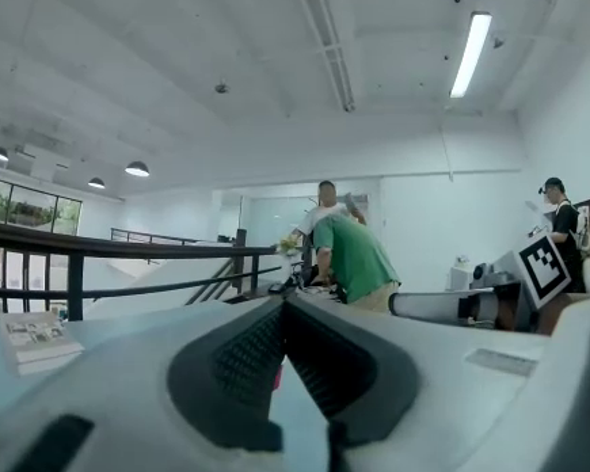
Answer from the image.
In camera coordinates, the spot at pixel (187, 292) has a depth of 280.8 cm.
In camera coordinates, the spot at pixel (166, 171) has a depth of 469.7 cm.
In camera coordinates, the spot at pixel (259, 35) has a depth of 181.2 cm.
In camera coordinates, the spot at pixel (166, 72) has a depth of 225.1 cm.
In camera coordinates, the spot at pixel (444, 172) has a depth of 270.4 cm.
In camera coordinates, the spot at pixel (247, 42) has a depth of 190.7 cm.
